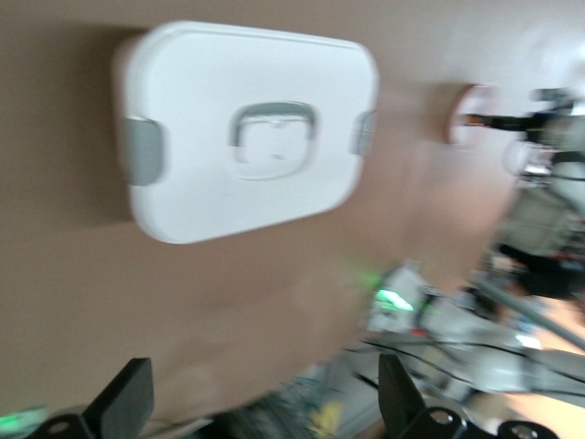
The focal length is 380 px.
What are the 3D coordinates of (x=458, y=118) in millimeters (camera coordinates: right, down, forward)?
(427, -259, 979)

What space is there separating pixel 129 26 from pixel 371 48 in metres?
0.428

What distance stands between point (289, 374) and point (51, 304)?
2.194 feet

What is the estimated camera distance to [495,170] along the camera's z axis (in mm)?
1296

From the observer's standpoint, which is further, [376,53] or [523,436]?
[376,53]

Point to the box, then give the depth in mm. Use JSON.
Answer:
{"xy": [245, 139], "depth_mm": 431}

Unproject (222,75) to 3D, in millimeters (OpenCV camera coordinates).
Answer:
(-70, -145, 382)

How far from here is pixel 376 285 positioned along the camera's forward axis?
44.12 inches

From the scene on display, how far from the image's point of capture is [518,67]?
1.077 m

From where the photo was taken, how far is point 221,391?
0.872m

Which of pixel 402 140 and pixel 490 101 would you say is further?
pixel 490 101

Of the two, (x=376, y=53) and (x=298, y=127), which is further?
(x=376, y=53)

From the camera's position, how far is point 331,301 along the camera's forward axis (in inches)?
39.47

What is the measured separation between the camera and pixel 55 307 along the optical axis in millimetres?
540

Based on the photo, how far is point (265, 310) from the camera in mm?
842

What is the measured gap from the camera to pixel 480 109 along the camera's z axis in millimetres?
1028

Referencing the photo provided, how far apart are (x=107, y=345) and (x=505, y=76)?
116.6cm

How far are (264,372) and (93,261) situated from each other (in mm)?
559
